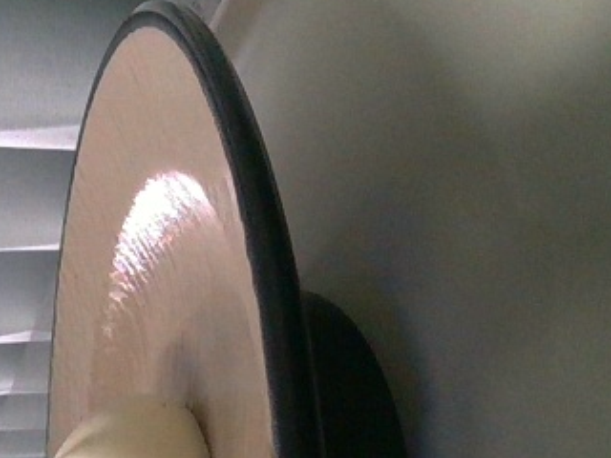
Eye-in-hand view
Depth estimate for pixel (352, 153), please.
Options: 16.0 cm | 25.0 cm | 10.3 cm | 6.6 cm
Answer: 16.0 cm
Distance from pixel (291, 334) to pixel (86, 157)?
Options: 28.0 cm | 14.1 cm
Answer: 14.1 cm
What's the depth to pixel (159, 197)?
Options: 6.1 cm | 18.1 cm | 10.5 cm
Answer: 18.1 cm
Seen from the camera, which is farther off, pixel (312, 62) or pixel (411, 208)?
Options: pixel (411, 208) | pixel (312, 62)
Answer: pixel (312, 62)
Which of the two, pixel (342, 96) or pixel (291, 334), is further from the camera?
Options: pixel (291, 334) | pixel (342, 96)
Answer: pixel (342, 96)
